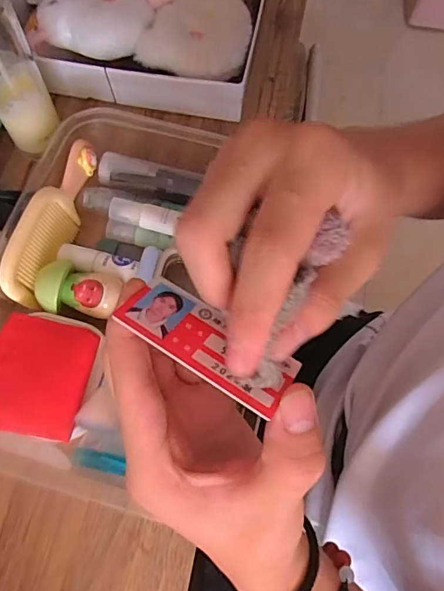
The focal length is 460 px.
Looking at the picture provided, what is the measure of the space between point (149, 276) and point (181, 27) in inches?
8.14

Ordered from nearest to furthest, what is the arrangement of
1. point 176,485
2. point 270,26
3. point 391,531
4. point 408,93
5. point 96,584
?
point 176,485, point 96,584, point 391,531, point 270,26, point 408,93

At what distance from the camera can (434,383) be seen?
0.928 feet

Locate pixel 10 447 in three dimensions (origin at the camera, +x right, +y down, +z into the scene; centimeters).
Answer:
(-13.3, 9.5, 29.2)

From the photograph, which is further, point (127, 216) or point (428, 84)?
point (428, 84)

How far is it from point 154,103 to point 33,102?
0.109m

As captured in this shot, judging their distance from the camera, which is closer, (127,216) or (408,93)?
(127,216)

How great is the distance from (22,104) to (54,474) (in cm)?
25.9

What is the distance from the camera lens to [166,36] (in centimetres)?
37.1

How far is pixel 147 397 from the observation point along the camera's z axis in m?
0.184

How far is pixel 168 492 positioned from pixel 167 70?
0.331 m

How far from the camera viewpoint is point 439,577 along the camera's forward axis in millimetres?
264

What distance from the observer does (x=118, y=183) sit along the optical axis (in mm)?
370

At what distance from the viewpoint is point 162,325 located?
178mm

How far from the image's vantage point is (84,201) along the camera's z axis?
0.368 metres

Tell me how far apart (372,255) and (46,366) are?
8.42 inches

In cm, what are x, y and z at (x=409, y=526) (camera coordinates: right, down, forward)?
(11.8, 14.5, 29.6)

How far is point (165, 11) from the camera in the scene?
37.6cm

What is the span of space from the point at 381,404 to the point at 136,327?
235mm

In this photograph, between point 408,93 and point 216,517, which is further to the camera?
point 408,93

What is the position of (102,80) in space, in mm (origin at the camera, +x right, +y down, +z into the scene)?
(-102, -185, 391)

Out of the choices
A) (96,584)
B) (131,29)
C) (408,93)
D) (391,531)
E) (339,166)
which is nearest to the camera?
(339,166)

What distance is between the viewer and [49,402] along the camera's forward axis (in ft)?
0.949
